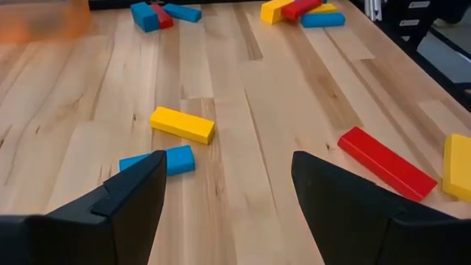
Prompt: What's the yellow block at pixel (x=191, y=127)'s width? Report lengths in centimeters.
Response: Close to 2.8 cm.

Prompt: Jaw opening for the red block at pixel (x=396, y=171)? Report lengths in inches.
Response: Maybe 1.2 in.

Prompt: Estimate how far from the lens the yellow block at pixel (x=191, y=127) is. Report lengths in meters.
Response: Estimated at 0.308 m.

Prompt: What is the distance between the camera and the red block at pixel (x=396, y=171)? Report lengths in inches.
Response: About 10.4 in from the camera.

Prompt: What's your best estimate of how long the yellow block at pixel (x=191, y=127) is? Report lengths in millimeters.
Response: Best guess, 77 mm.

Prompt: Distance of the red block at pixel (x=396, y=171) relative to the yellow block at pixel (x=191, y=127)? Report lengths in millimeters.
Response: Close to 212 mm.

